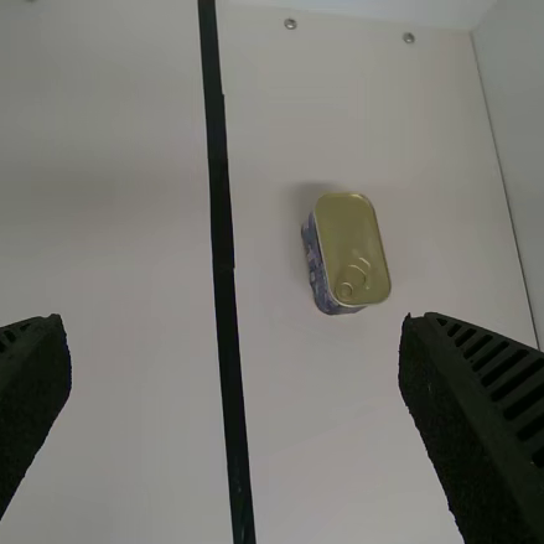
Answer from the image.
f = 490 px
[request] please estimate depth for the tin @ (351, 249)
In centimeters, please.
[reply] 40.8
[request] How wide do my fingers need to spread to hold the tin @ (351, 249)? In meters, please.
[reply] 0.066
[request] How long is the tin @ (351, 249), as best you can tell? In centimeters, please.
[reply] 10.5
